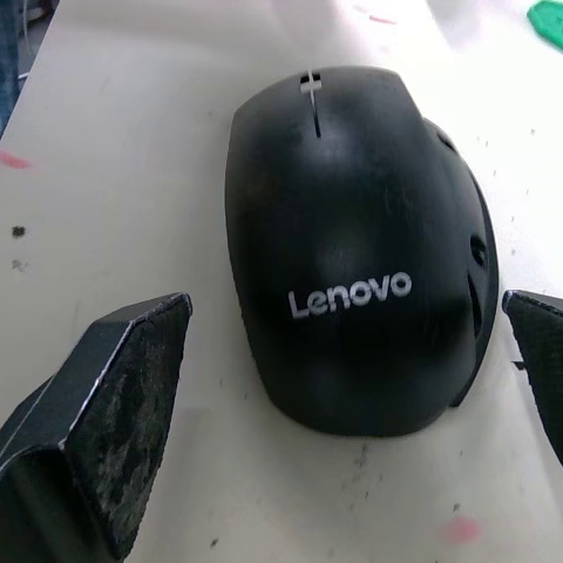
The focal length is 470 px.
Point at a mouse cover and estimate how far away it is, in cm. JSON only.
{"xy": [358, 311], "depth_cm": 9.7}
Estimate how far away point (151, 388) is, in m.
0.077
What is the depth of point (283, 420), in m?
0.113
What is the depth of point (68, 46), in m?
0.171
